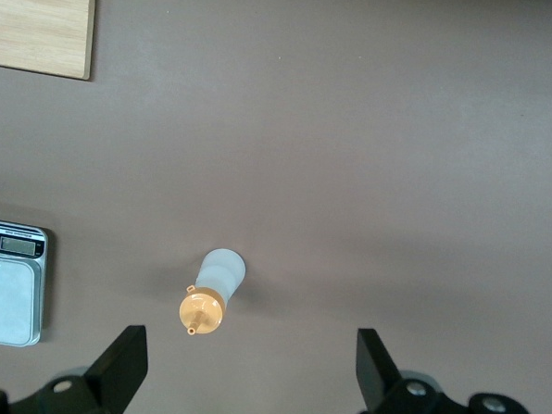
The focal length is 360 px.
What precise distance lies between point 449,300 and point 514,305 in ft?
0.358

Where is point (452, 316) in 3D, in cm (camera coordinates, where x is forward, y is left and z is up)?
(59.4, -29.5, -18.3)

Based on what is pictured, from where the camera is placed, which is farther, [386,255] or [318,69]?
[386,255]

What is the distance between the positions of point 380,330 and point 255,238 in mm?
262

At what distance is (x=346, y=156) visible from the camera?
0.552 metres

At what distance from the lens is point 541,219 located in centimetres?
56.3

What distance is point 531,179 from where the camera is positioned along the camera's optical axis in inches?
21.74

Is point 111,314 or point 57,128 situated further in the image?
point 111,314

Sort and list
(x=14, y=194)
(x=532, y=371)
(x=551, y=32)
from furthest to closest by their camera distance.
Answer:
(x=532, y=371) → (x=14, y=194) → (x=551, y=32)

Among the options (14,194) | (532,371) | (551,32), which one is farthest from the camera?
(532,371)

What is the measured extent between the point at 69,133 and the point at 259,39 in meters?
0.326

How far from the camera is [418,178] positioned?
1.822 feet

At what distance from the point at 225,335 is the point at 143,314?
14.3cm

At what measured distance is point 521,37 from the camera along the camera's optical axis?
0.517 m

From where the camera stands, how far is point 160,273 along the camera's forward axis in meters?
0.591

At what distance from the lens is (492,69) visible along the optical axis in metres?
0.525

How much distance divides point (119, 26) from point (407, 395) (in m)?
0.595

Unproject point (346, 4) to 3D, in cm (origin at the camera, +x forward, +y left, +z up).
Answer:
(51.4, -10.3, 29.4)

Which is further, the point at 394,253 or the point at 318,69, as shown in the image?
the point at 394,253

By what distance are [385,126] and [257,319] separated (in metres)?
0.372

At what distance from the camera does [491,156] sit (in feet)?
1.796

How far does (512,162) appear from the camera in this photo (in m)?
0.548

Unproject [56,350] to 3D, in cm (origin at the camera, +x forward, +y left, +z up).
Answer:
(61.8, 38.1, -24.9)
